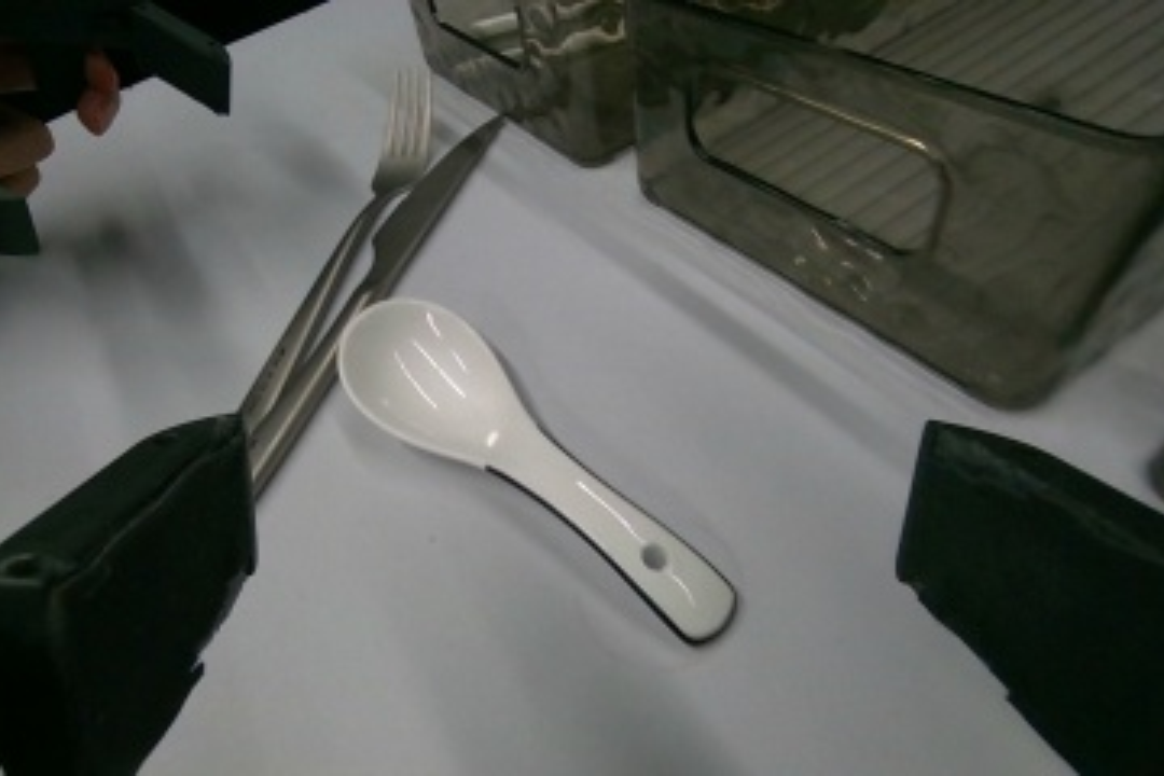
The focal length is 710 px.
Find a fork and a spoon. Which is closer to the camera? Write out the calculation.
Fork: pixel (402, 163), depth ≈ 31.3 cm
Spoon: pixel (425, 379), depth ≈ 21.0 cm
Depths: 21.0 < 31.3
Closer to the camera: spoon
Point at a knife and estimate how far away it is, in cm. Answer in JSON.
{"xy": [396, 240], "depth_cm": 27.3}
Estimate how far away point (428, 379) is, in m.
0.21
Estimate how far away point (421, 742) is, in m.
0.16
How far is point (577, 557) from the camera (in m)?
0.18
